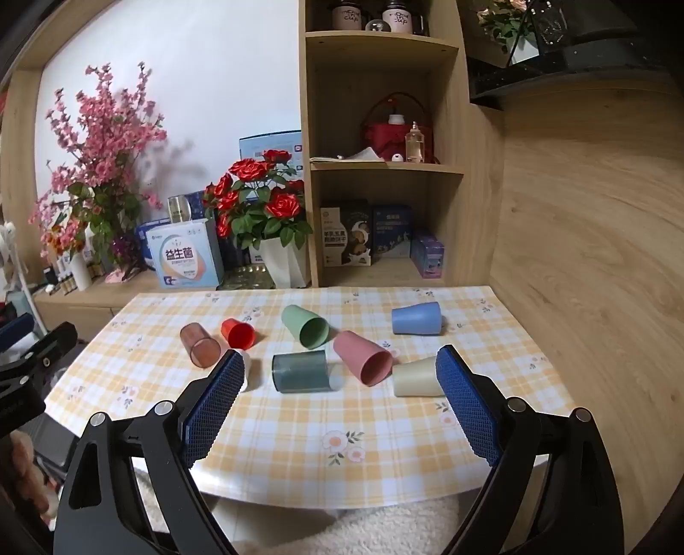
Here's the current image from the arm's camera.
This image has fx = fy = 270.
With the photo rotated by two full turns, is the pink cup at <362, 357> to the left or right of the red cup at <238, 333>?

Right

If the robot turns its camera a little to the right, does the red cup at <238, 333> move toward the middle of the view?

No

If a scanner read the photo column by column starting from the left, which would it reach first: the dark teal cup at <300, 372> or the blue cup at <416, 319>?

The dark teal cup

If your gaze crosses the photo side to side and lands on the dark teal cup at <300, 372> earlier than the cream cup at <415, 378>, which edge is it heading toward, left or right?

Right

